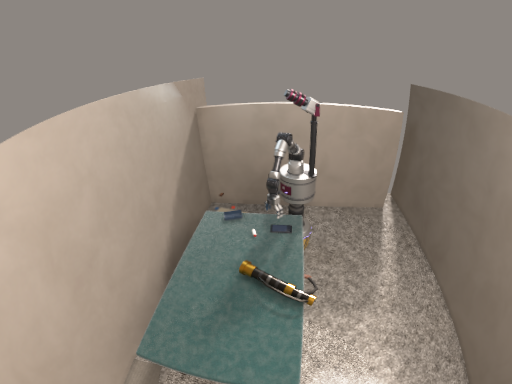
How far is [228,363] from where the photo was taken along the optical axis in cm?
82.9

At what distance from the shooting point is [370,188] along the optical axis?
111.92 inches

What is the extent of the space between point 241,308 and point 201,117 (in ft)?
7.785

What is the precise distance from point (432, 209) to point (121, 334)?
3.458 meters

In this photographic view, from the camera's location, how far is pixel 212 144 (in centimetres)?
286.7

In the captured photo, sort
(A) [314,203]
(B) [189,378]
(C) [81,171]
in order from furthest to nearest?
1. (A) [314,203]
2. (B) [189,378]
3. (C) [81,171]

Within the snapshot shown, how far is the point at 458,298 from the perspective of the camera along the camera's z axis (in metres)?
1.253

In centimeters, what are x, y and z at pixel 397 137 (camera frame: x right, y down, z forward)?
(189.9, -73.1, 237.9)

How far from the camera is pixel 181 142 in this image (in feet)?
7.626

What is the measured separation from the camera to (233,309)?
3.659ft

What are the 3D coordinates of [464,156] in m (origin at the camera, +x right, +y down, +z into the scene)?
(2.077, -0.354, 1.393)

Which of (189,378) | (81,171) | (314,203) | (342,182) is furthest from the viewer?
(314,203)

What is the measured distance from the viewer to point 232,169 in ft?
9.940

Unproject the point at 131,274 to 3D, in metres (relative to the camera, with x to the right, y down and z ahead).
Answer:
(-1.029, 0.682, 1.475)

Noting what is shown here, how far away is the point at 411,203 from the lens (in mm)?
2523

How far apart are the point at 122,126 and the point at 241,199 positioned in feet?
7.118

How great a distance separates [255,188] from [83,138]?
94.71 inches

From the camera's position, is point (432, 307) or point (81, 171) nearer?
point (81, 171)

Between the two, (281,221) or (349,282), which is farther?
(349,282)

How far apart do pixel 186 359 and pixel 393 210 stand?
10.823 feet

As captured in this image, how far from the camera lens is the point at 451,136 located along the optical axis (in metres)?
1.577

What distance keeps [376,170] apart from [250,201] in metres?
1.930

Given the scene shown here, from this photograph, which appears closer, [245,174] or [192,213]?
[192,213]
